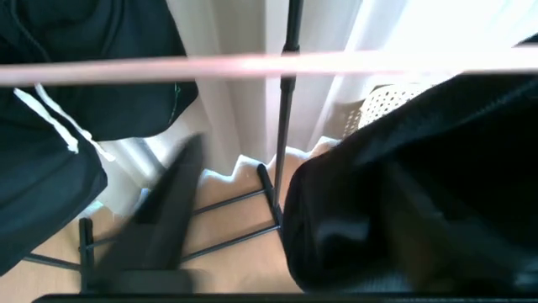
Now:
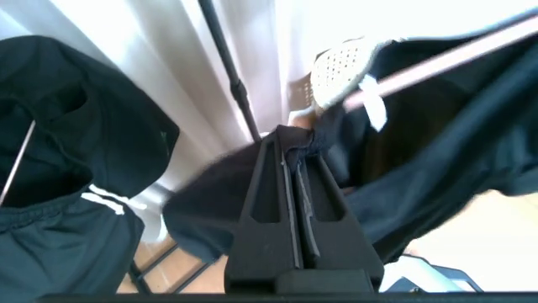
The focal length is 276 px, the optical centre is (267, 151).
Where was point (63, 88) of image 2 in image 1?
out of view
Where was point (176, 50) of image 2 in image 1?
out of view
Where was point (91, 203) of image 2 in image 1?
[31, 113]
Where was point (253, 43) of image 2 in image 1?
[319, 35]
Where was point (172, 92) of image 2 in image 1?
[209, 50]
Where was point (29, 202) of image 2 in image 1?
out of view
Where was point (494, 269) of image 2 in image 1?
out of view
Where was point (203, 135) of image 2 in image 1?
[221, 118]
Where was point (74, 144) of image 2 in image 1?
[47, 26]
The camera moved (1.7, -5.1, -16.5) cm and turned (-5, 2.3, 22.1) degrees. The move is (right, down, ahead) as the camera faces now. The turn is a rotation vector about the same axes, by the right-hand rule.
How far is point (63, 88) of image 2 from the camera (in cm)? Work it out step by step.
In image 1: out of view, so can't triangulate
Estimated depth ≈ 47.6 cm
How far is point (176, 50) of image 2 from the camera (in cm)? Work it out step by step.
In image 1: out of view, so can't triangulate
Estimated depth ≈ 70.8 cm
